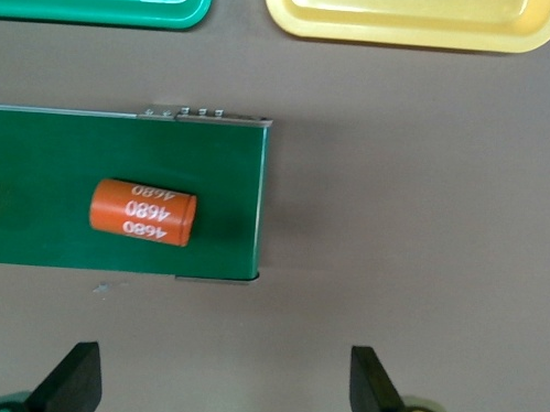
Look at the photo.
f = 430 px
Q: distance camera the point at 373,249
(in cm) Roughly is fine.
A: 49 cm.
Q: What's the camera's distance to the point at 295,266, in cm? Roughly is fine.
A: 49 cm.
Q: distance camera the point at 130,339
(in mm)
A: 524 mm.
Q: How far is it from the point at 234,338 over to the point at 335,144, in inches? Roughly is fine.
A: 11 in.
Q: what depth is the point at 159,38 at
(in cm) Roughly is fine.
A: 40 cm.
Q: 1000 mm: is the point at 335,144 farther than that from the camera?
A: No.
